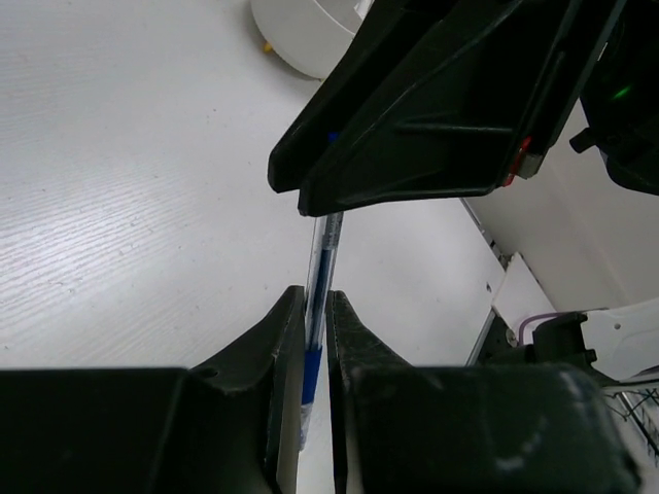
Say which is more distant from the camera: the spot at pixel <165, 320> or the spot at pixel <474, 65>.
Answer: The spot at pixel <165, 320> lies farther out.
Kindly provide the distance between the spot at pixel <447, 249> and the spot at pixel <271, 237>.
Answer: The distance is about 12in.
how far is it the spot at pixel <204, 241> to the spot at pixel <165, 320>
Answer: Roughly 3in in a straight line.
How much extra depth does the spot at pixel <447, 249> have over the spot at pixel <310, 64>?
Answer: 5in more distance.
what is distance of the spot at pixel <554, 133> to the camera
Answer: About 6in.
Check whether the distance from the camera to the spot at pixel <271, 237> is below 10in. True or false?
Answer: False.
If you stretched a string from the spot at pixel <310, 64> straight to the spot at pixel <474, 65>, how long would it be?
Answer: I get 16in.
